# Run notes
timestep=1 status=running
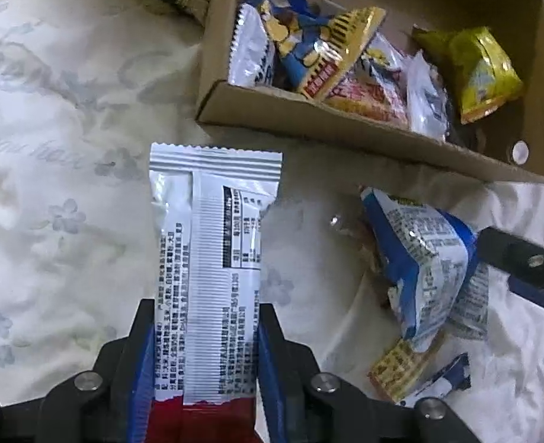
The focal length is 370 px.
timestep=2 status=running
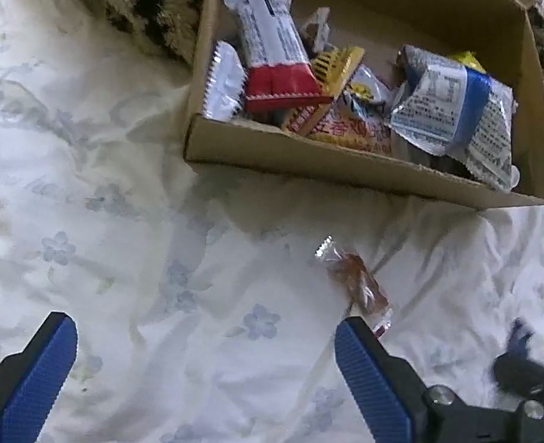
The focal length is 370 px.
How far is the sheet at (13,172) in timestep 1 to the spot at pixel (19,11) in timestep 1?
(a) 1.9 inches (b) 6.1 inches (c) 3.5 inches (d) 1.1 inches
b
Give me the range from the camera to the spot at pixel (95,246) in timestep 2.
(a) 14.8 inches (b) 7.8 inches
b
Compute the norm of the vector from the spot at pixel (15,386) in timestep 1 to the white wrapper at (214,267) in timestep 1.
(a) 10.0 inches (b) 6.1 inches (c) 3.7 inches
b
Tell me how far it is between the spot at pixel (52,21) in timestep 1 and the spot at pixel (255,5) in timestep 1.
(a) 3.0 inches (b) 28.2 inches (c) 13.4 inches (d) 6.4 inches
d
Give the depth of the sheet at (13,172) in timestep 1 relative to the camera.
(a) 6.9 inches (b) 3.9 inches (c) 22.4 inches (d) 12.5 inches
a
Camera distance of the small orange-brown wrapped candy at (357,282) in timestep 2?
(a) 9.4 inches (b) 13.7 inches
a
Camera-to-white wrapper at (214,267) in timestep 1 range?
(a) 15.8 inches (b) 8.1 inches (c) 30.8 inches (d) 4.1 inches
d
